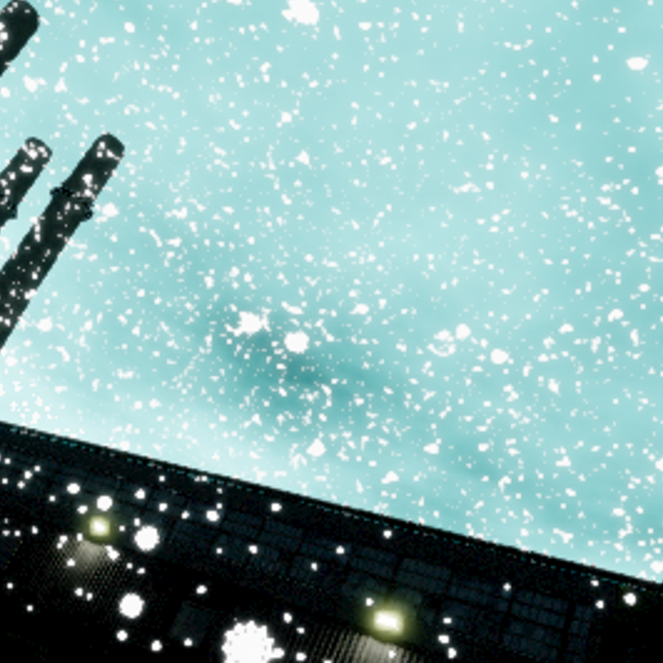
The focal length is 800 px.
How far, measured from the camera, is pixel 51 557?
21.9 metres

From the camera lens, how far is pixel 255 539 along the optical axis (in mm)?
20379

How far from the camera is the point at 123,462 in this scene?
23.3m

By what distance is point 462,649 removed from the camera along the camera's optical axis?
16.9m

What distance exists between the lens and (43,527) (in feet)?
74.5

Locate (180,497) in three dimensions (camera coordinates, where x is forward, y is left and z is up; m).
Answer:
(22.02, 4.41, -4.85)

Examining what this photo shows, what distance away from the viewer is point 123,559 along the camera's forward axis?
69.2 feet

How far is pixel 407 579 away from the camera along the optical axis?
18460 mm

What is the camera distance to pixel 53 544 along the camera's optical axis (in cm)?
2217

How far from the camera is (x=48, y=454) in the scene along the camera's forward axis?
24.6m
